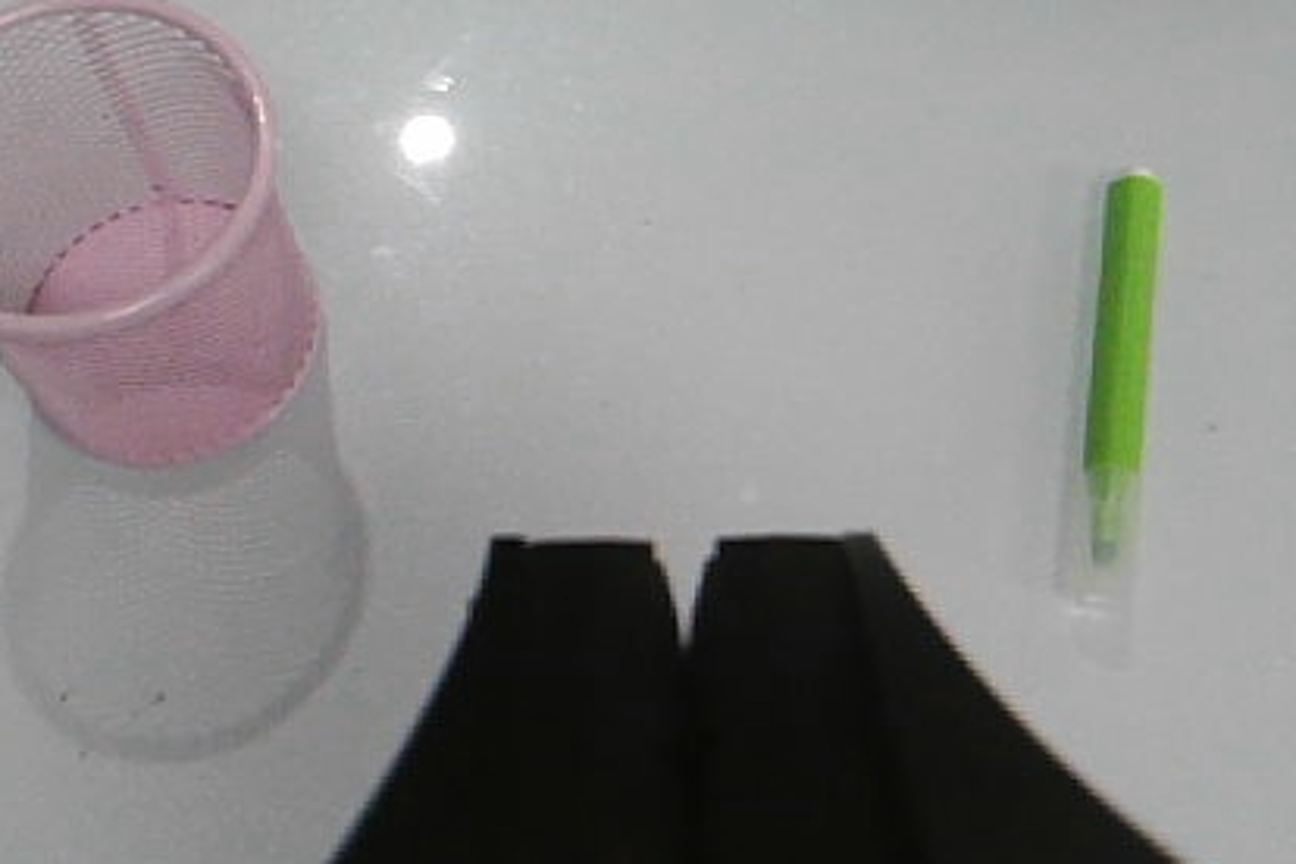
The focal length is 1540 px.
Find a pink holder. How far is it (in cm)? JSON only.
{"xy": [67, 167], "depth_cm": 40.7}
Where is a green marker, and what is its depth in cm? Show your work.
Location: (1131, 220)
Endpoints: (1105, 572), (1135, 172)
Apparent size = √((1135 − 1105)² + (572 − 172)²) = 401 px
Actual size ≈ 11.7 cm
Distance = focal length × actual size / apparent size = 1540 × 11.7 / 401 = 44.9 cm
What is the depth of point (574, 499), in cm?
41.9
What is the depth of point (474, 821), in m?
0.08
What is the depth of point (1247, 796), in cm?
39.1
